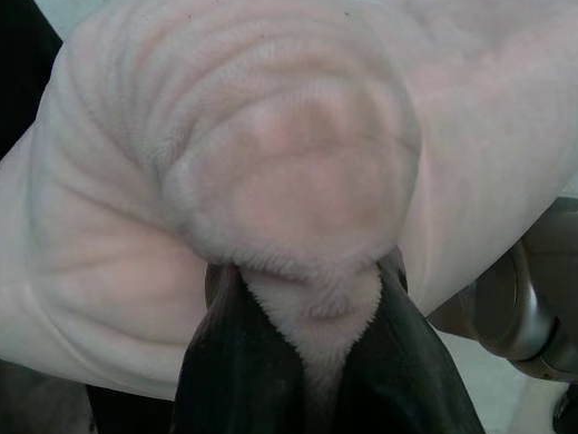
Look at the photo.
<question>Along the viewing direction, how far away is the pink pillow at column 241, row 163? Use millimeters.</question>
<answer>~61 millimetres</answer>
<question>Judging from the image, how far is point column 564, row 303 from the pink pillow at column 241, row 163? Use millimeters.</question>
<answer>~233 millimetres</answer>
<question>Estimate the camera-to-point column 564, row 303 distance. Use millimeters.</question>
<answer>~237 millimetres</answer>
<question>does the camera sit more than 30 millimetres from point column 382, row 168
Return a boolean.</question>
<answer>true</answer>
